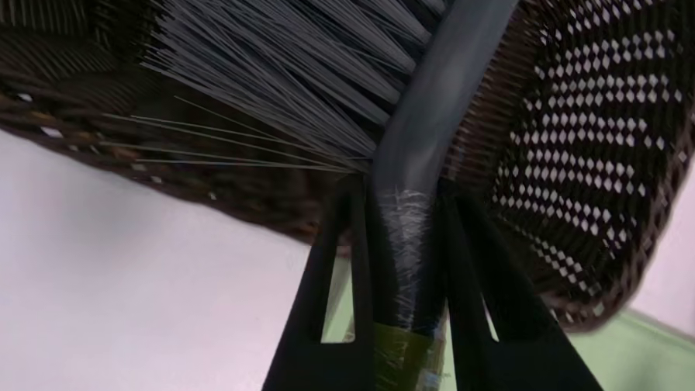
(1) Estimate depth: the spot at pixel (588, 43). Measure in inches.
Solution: 10.6 in
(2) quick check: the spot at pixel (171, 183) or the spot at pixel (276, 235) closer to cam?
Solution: the spot at pixel (171, 183)
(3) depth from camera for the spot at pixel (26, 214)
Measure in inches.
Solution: 9.0 in
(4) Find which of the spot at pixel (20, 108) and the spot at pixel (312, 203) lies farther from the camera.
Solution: the spot at pixel (312, 203)
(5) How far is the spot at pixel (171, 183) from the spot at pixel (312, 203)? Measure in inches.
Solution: 1.8 in
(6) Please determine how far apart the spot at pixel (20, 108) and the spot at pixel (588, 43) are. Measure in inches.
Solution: 10.4 in
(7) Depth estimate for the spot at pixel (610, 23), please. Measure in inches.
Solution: 10.3 in
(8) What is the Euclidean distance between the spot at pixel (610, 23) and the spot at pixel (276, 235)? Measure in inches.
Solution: 8.2 in
